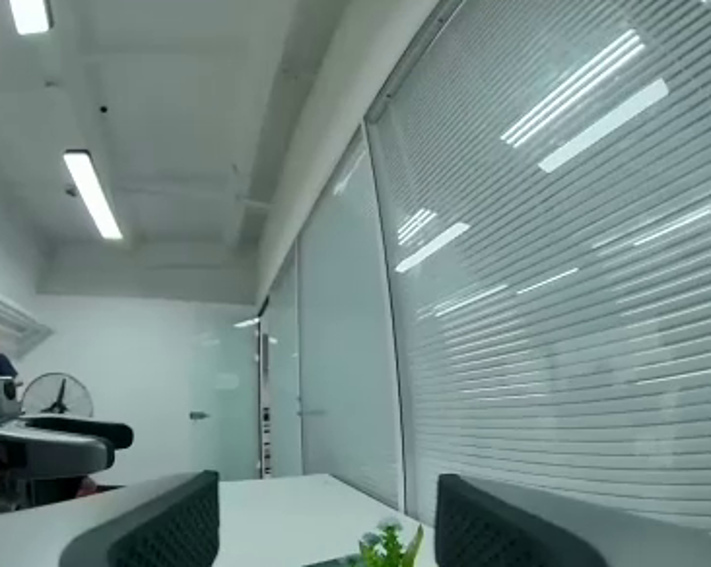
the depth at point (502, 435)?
44.6 cm

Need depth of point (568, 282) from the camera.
39.1 cm

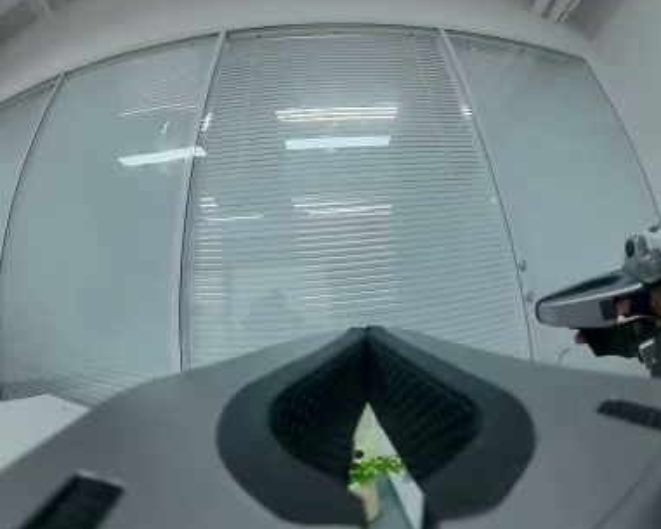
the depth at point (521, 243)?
61.4 cm

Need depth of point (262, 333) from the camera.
64.6 cm

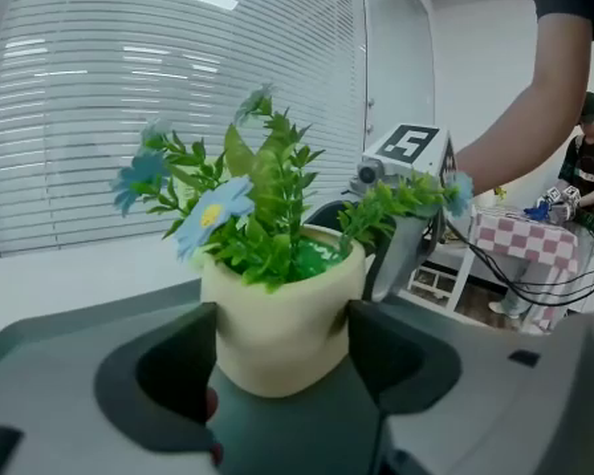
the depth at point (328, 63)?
40.0 cm

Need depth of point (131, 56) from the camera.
17.6 cm

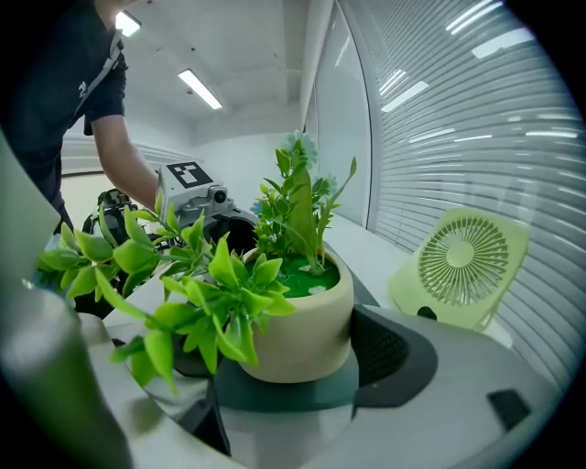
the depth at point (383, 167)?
39.0 cm

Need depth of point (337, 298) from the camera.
7.9 cm

